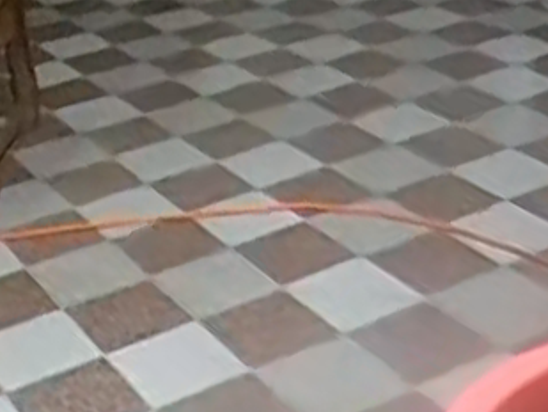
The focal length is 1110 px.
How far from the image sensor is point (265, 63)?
2137 millimetres

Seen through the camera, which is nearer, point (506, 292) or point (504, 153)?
point (506, 292)

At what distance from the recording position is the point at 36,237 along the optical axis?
169.5cm

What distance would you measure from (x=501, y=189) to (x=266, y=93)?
0.525m

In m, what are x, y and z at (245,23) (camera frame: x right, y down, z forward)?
(-0.058, -0.376, 2.291)

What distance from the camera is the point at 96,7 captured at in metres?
2.380

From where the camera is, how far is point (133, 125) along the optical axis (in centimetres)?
203.8

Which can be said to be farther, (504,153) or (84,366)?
(504,153)

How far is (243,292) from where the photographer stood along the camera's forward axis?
5.146ft

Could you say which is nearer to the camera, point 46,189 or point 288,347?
point 288,347

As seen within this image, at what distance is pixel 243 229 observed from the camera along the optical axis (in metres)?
1.657

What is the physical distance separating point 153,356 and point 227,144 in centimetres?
75.8

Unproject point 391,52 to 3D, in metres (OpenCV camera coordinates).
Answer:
(0.241, -0.319, 2.330)

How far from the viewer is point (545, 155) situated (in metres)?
1.827

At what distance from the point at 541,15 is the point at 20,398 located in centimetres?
146.3

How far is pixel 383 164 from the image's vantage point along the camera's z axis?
5.935 ft

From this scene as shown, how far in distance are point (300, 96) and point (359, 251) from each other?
0.505 metres

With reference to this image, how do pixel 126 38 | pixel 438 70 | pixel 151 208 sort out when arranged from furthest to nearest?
pixel 126 38 → pixel 438 70 → pixel 151 208

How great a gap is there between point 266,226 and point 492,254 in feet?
1.070

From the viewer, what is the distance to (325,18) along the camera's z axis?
2.327 metres

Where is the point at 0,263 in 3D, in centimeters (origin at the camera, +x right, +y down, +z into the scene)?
(-39.1, 8.4, 157.0)

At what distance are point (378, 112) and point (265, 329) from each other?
0.681 m

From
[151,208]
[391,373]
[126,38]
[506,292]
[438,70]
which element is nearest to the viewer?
[391,373]
